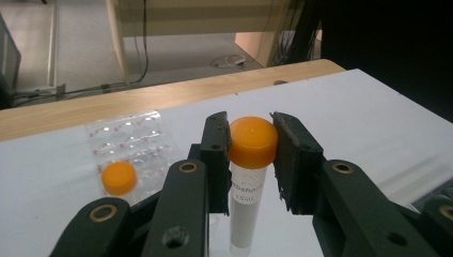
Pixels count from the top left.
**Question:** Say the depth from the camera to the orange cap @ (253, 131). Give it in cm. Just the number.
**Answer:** 10.0

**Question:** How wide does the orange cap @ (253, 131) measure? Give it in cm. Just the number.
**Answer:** 1.9

